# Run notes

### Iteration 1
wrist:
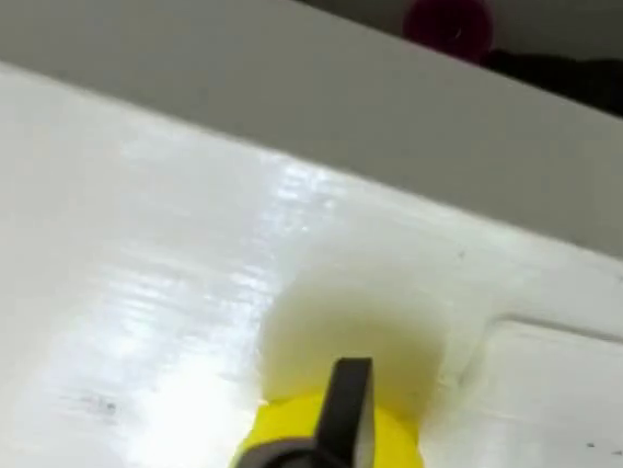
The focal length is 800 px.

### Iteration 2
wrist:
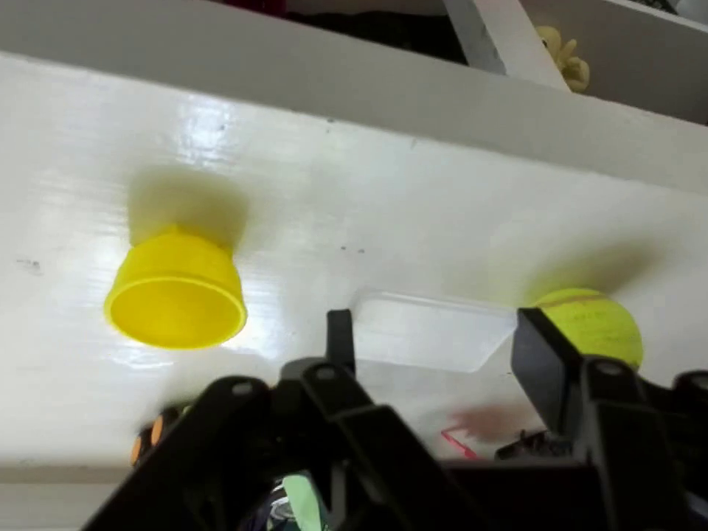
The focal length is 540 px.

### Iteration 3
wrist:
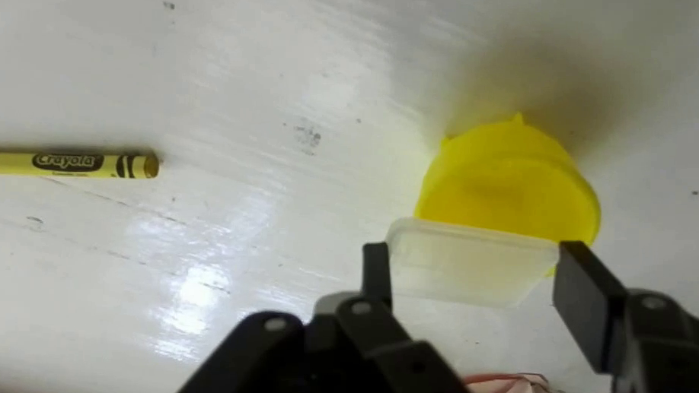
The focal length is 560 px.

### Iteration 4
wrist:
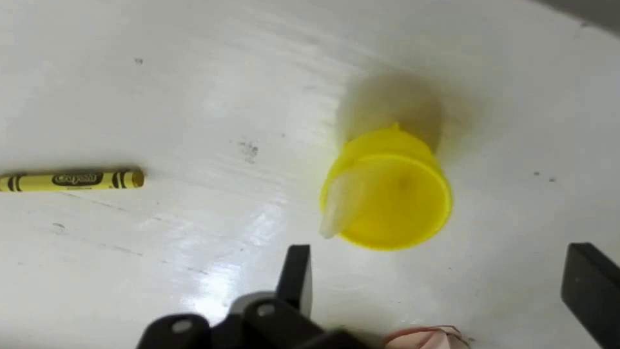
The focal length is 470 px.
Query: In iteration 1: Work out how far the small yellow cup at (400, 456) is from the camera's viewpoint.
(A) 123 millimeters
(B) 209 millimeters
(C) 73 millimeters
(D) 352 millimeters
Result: (B) 209 millimeters
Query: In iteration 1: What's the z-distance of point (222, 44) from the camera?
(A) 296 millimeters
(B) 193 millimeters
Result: (B) 193 millimeters
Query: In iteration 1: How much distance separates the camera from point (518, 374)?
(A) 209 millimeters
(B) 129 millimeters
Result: (A) 209 millimeters
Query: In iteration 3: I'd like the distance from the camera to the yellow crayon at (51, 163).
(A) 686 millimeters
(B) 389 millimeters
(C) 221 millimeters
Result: (C) 221 millimeters
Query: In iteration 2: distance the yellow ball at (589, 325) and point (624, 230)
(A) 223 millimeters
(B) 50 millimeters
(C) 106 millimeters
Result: (B) 50 millimeters
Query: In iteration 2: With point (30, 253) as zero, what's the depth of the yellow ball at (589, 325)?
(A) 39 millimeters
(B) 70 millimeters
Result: (A) 39 millimeters
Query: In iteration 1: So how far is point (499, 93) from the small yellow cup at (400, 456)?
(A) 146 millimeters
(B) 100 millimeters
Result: (B) 100 millimeters
